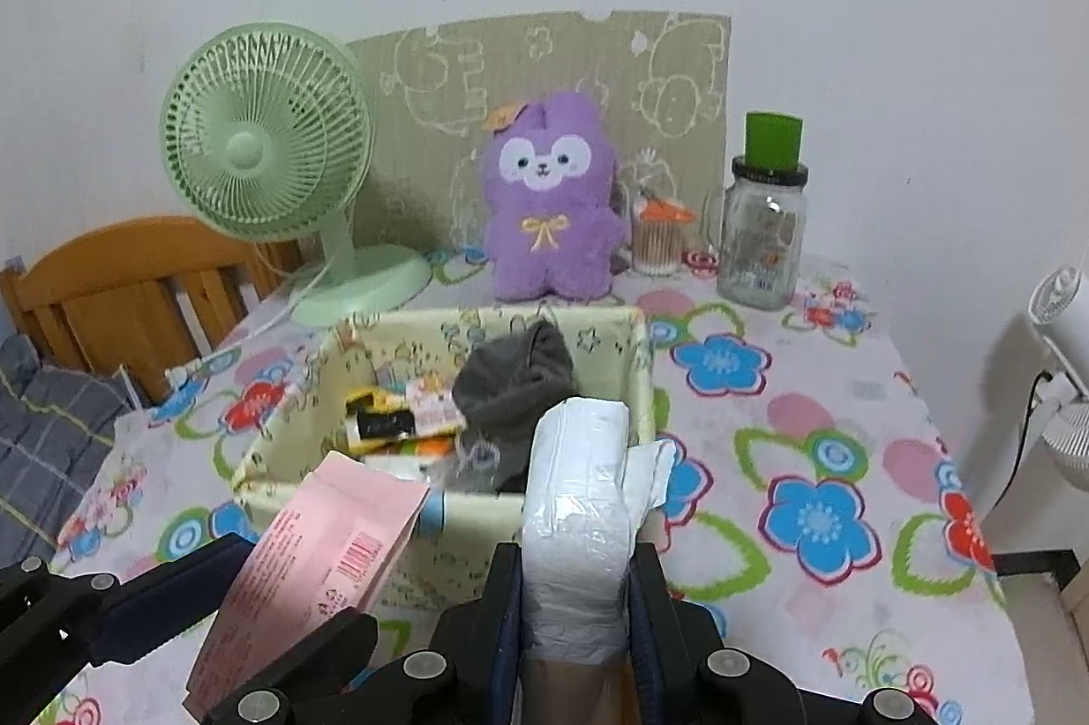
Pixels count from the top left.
> Which way does the green cap at 770,135 slide in the picture if it's pulled toward the purple plush animal, left or right?
Left
> Which is nearer the left edge of the frame, the green cap at 770,135 or the white soft roll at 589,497?
The white soft roll
> After exchanging the positions of the white soft roll and the purple plush animal, would the camera see the purple plush animal as the nearer of the two?
Yes
> If a sorter got both items wrong, which would it have put in the 'small' bin: the green cap at 770,135 or the purple plush animal?
The purple plush animal
> Should a claim that the green cap at 770,135 takes up less space than the purple plush animal be corrected?
No
